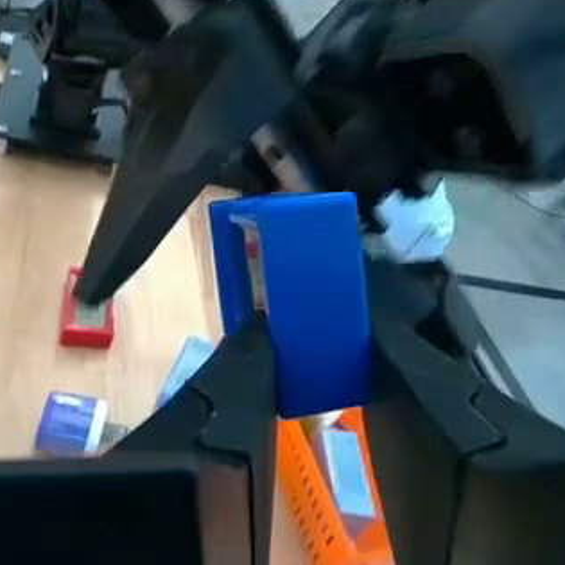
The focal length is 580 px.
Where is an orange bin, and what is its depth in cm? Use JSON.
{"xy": [320, 521], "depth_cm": 32.9}
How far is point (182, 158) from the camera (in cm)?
15.2
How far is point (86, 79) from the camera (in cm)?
52.0
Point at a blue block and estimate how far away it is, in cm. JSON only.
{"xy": [309, 286], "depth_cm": 9.1}
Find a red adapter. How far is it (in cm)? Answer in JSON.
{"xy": [85, 321], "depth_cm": 40.2}
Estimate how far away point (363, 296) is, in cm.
9.2
